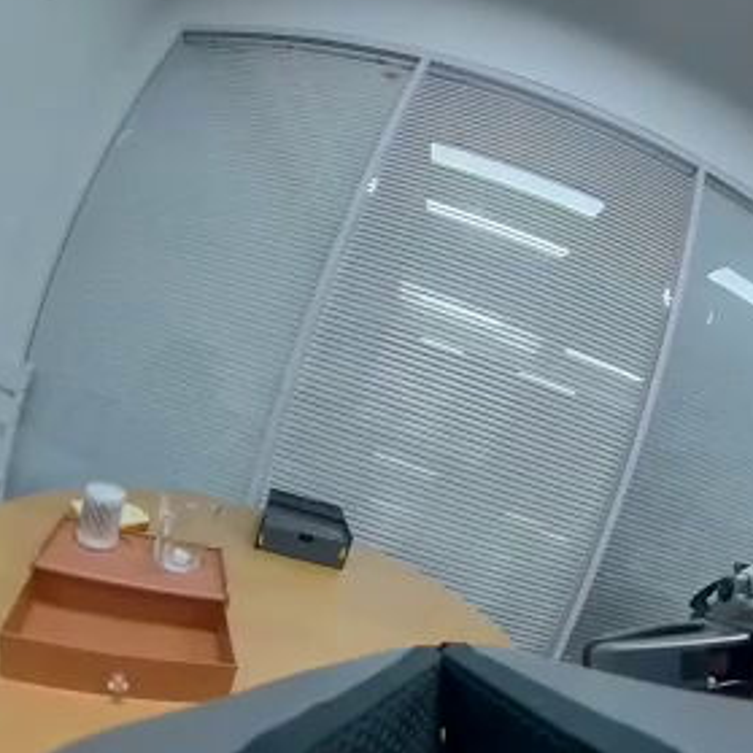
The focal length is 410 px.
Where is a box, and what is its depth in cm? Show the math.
Pixel: (300, 524)
Endpoints: (263, 517), (350, 539)
Span in the image = sqrt((350 - 263)^2 + (539 - 517)^2) = 90 px
True span: about 19.7 cm
Depth = focal length * true span / span in the image = 410 * 19.7 / 90 = 89.7 cm
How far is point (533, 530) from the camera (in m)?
1.226
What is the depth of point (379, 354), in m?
1.212
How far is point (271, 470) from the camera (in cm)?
120.8
